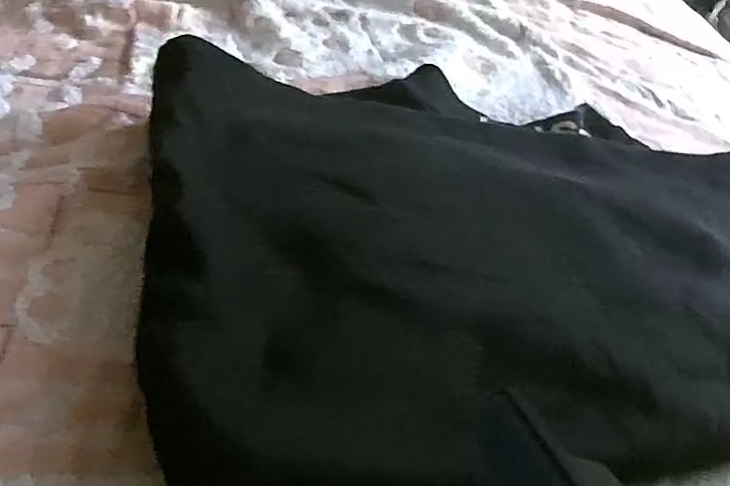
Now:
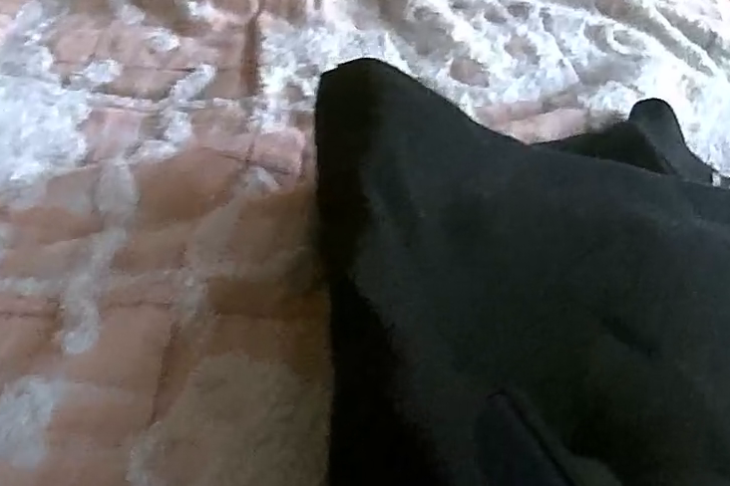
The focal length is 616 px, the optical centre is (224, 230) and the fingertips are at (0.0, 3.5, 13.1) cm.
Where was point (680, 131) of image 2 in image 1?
[450, 86]
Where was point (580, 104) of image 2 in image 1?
[368, 72]
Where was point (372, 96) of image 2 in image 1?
[186, 57]
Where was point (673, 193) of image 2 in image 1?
[422, 121]
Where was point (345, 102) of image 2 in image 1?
[169, 62]
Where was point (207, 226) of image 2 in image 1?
[83, 141]
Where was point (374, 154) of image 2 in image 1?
[182, 89]
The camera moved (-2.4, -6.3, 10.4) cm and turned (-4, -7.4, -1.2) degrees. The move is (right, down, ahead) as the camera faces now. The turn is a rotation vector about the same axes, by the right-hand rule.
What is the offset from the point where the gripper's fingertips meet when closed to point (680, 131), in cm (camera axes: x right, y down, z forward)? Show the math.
Match in image 1: (450, 86)
Lens distortion: too large to triangulate
Depth ≈ 21.8 cm
Right of the camera ≈ 20.5 cm
Down from the camera ≈ -4.4 cm
Offset = (right, down, depth) − fingertips = (20.5, -4.4, 21.8) − (0.0, 3.5, 13.1) = (20.5, -7.9, 8.7) cm
Between the fingers? no
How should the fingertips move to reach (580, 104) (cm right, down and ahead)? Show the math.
Match in image 1: (368, 72)
Lens distortion: too large to triangulate
Depth ≈ 24.5 cm
Right of the camera ≈ 16.4 cm
Down from the camera ≈ -5.8 cm
Offset = (right, down, depth) − fingertips = (16.4, -5.8, 24.5) − (0.0, 3.5, 13.1) = (16.4, -9.3, 11.4) cm
Between the fingers? no
